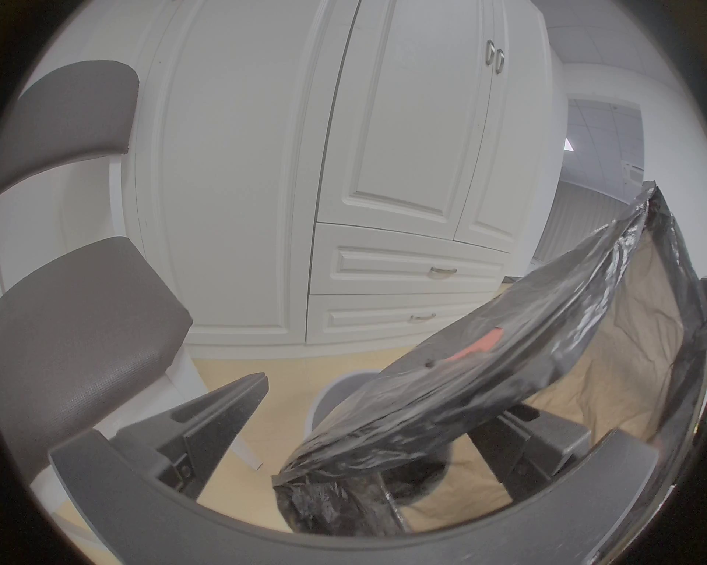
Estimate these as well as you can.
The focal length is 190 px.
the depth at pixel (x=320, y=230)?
about 39.8 cm
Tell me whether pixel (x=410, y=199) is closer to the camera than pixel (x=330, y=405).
no
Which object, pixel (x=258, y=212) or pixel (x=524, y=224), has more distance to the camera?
pixel (x=524, y=224)
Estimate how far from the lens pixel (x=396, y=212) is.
about 42.7 cm
